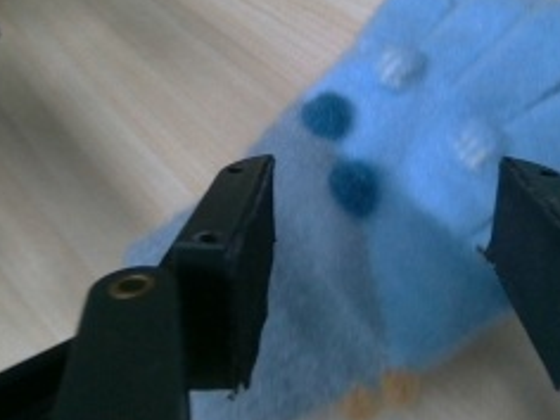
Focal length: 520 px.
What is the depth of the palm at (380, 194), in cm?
12.9
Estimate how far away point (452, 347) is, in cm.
12.9
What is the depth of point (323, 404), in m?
0.113
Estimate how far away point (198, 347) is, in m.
0.072
